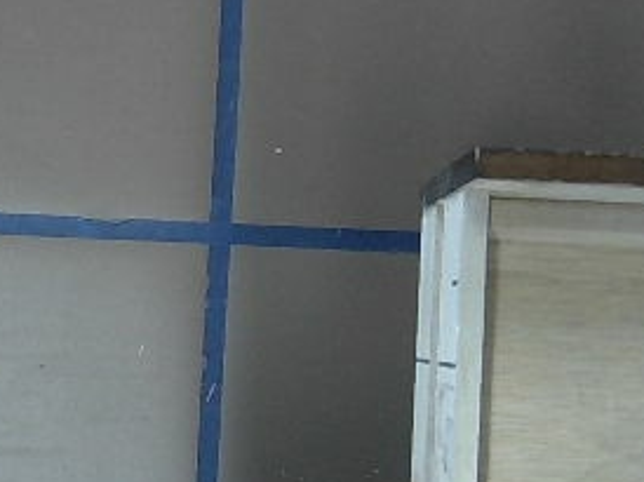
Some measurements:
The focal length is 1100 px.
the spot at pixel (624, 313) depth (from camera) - 40.5 centimeters
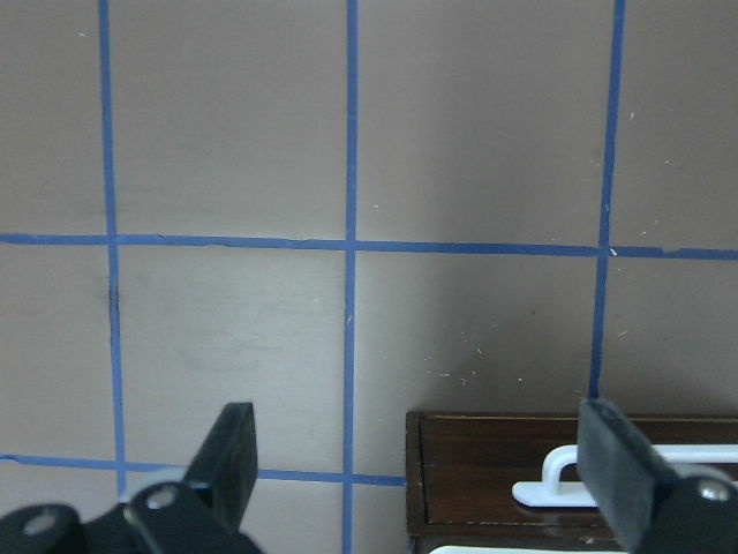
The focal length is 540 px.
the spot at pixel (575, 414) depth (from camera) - 51.9 centimeters
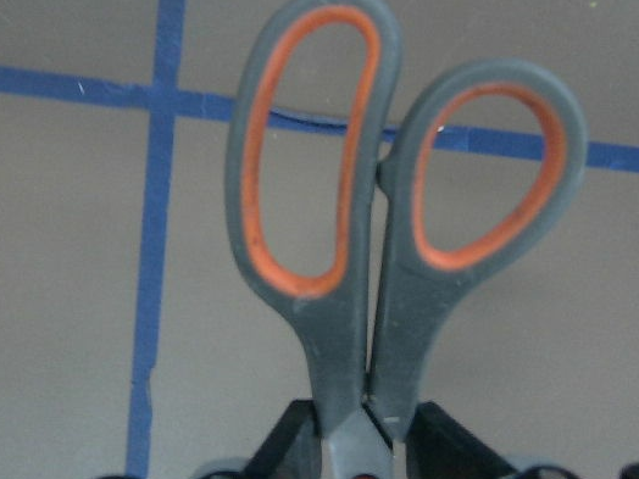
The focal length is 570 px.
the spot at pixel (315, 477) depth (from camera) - 14.2 centimeters
